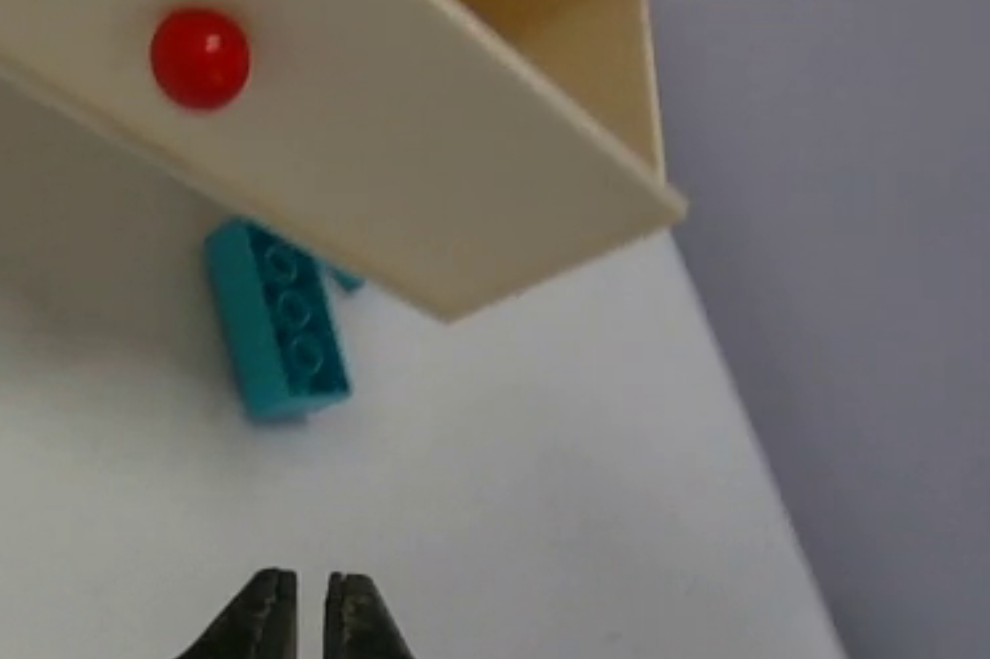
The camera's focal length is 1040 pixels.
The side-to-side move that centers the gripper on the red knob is 2 centimeters left.
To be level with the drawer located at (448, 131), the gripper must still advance 11 centimeters.
